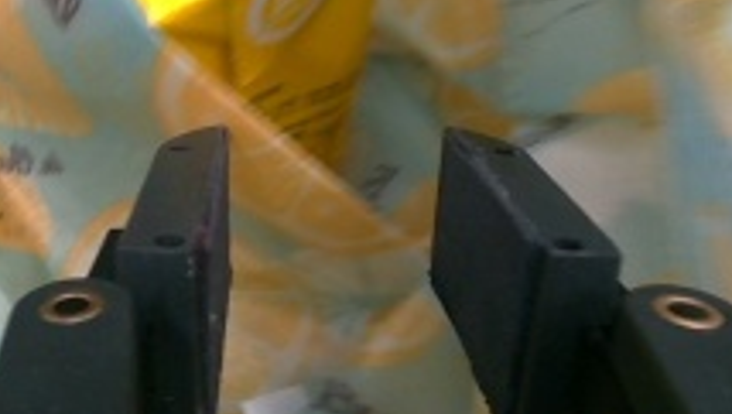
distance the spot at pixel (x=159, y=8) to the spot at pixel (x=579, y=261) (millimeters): 61
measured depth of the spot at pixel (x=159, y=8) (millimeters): 95
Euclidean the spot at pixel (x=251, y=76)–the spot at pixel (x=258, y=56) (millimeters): 9
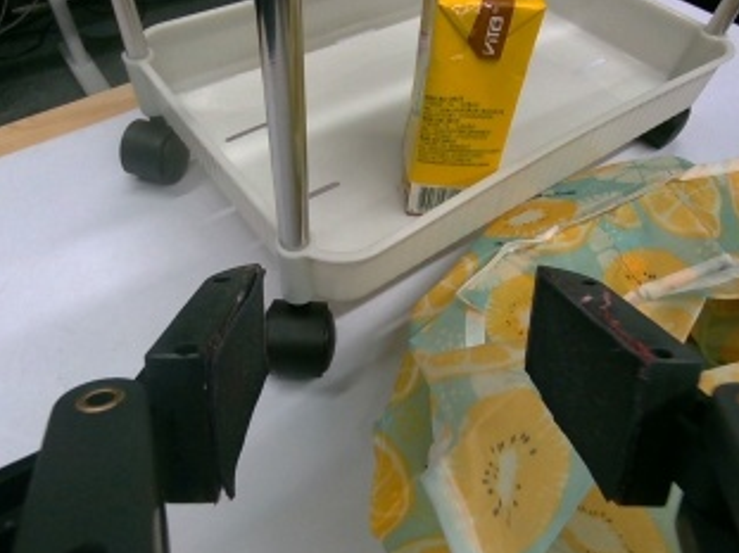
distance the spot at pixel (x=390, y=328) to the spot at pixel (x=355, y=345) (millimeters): 21
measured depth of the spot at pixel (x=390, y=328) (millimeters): 272
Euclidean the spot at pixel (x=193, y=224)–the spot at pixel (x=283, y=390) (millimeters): 121
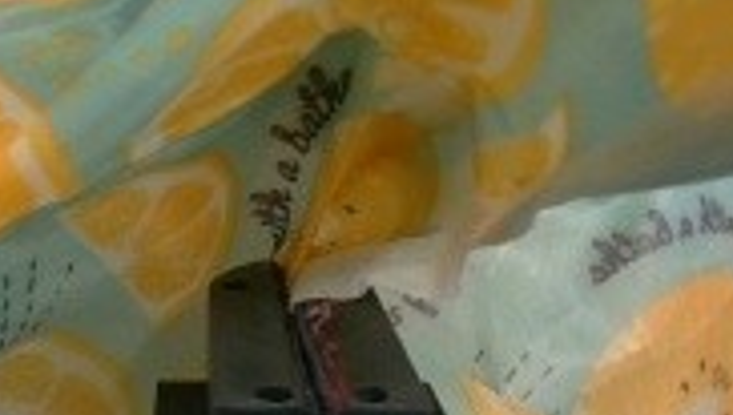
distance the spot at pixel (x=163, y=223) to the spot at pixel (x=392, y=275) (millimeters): 30
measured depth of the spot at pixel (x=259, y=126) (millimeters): 99
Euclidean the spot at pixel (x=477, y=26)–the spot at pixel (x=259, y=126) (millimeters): 25
